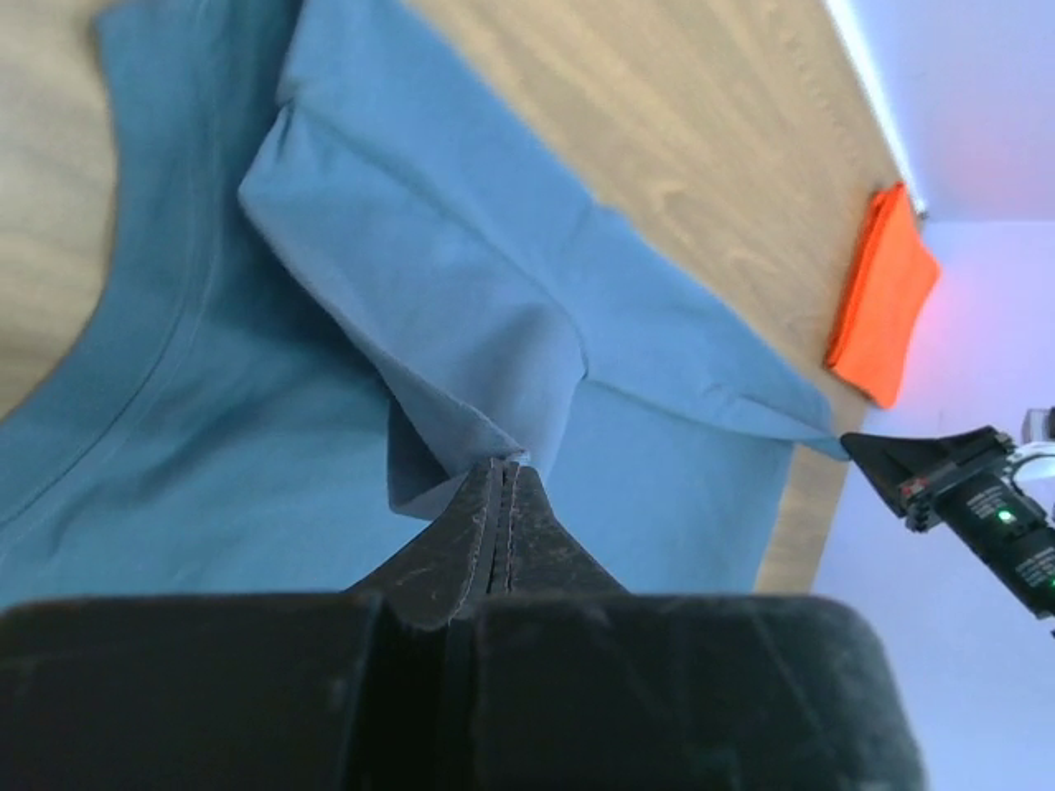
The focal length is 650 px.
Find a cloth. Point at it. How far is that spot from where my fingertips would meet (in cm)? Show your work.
Where the fingertips would meet: at (506, 475), depth ≈ 14.9 cm
Cloth: at (895, 272), depth ≈ 73.3 cm
Ahead = object depth − fingertip depth = 73.3 − 14.9 = 58.4 cm
Right of the fingertips ≈ 42.2 cm
Down from the fingertips ≈ -16.7 cm
Straight-line distance = √(ahead² + right² + down²) = √(58.4² + 42.2² + (-16.7)²) = 74.0 cm
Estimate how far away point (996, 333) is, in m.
0.790
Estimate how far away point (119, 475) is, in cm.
22.8
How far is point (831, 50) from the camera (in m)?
0.551
